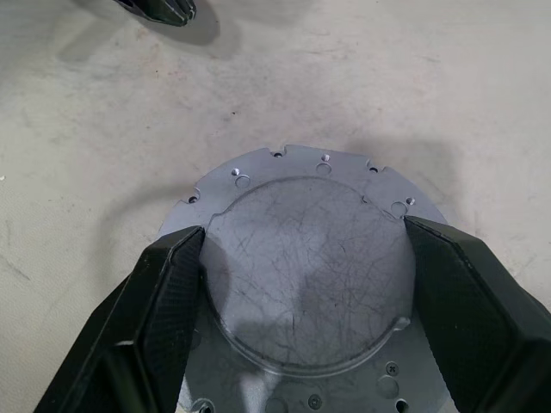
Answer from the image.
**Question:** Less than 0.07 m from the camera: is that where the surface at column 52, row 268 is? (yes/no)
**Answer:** no

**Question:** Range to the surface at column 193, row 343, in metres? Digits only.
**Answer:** 0.088

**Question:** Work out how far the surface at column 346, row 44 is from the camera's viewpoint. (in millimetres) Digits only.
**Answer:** 180

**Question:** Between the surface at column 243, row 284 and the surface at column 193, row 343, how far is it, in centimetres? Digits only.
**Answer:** 2.0

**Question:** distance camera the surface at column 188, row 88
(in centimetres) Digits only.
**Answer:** 16.2

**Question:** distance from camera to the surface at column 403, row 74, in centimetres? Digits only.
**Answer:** 17.2

